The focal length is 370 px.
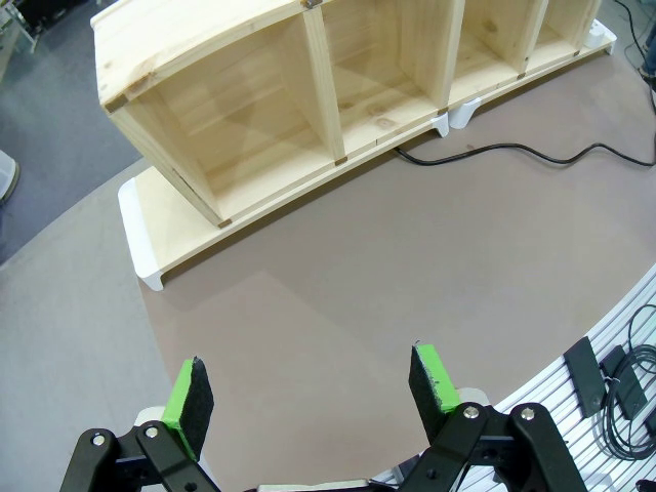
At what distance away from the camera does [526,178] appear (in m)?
0.547

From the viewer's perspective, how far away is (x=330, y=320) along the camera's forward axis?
51.3 cm

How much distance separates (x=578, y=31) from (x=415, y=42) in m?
0.388

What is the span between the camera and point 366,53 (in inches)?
22.63

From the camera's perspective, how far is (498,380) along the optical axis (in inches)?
17.95

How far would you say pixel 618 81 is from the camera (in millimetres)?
598

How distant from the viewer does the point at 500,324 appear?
1.578ft

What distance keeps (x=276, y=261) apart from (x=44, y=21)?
417.4cm

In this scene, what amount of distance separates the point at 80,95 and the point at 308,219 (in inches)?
95.84

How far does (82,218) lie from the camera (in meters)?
1.623

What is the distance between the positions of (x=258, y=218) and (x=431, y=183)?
27.6cm

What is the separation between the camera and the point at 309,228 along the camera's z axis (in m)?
0.561

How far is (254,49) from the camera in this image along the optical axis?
48.6 centimetres

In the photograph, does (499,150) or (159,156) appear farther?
(499,150)

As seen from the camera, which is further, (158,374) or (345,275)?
(158,374)

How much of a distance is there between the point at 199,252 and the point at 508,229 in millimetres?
468

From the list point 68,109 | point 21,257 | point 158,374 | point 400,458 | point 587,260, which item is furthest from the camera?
point 68,109

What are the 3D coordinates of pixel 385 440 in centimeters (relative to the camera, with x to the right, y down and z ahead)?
(7.8, 25.3, 45.1)

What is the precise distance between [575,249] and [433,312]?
261 millimetres

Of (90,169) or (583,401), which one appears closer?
(583,401)

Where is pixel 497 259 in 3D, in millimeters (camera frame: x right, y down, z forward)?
(251, 13, 512)

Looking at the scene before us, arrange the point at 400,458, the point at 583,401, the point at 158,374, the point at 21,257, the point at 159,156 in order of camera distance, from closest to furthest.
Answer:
1. the point at 159,156
2. the point at 400,458
3. the point at 583,401
4. the point at 158,374
5. the point at 21,257

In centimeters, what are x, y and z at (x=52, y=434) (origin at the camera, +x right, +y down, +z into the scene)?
(-131.3, 87.3, 127.0)
